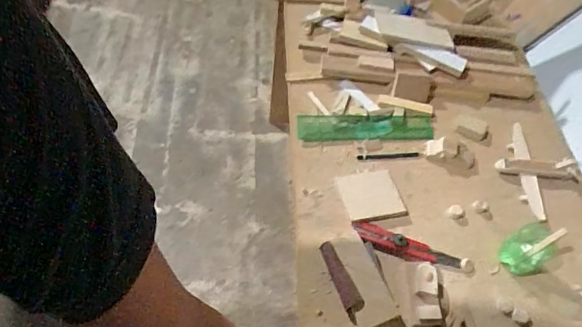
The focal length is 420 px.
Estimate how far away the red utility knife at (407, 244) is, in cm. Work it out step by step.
Edge pixels: (352, 224), (461, 267)
True span parallel to the image plane ≈ 18.4 cm
Span in pixels = √((461 - 352)² + (267 - 224)²) = 117 px
Depth = focal length × true span / span in pixels = 420 × 18.4 / 117 = 66.1 cm
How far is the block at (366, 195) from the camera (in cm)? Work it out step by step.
Edge pixels: (342, 200), (398, 191)
True span parallel to the image plane ≈ 9.7 cm
Span in pixels = √((398 - 342)² + (200 - 191)²) = 57 px
Depth = focal length × true span / span in pixels = 420 × 9.7 / 57 = 71.5 cm
